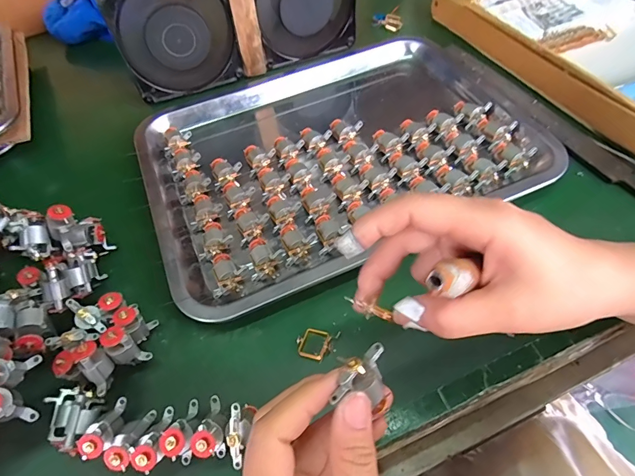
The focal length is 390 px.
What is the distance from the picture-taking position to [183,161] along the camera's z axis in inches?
14.58

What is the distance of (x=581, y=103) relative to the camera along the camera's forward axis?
0.37 metres

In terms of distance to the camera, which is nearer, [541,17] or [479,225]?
[479,225]

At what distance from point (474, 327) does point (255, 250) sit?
7.10 inches

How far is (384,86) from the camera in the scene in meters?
0.47

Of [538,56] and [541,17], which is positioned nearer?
[538,56]

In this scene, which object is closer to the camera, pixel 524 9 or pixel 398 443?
pixel 398 443

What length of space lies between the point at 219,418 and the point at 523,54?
1.462 ft

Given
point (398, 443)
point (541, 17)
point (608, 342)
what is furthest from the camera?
point (541, 17)

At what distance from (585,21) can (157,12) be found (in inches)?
19.04

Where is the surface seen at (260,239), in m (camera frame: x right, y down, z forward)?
(-0.046, 0.001, 0.314)

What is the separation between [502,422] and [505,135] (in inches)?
9.67

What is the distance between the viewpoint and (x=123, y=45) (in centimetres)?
39.2

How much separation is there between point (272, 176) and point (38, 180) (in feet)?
0.98

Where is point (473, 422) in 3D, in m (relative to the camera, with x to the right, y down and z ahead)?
(0.109, 0.129, 0.271)

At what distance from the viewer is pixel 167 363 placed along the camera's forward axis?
27.0 cm

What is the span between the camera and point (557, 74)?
38.5 cm

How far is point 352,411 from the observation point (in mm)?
169

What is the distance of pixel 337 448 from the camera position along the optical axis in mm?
162

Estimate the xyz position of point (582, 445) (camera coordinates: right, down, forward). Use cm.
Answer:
(28.0, 22.0, 41.0)

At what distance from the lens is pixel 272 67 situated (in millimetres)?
472

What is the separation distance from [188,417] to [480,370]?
0.612 ft

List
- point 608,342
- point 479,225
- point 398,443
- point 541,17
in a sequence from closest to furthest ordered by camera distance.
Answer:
point 479,225
point 398,443
point 608,342
point 541,17
